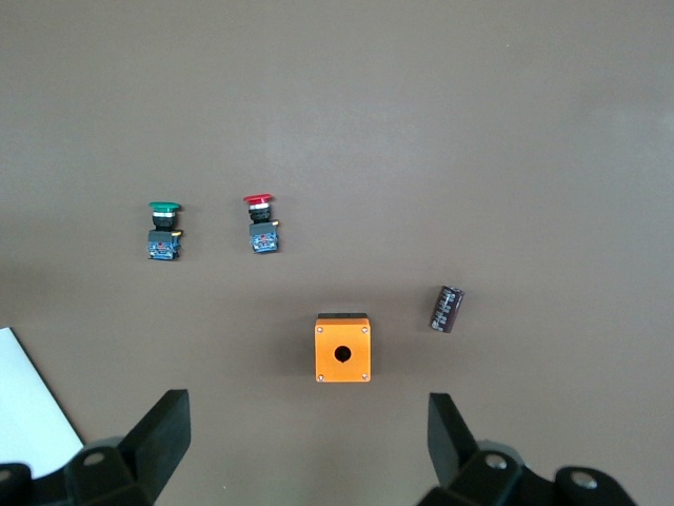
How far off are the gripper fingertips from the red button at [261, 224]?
40.8 centimeters
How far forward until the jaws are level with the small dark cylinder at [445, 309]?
39.6 centimeters
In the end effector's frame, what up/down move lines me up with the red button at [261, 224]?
Up: 5.6 centimeters
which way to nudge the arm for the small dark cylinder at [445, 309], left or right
Right
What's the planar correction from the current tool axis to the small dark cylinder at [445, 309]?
Right: 16.2 centimeters, down: 6.3 centimeters
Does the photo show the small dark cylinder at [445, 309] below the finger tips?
No
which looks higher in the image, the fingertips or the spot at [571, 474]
The fingertips
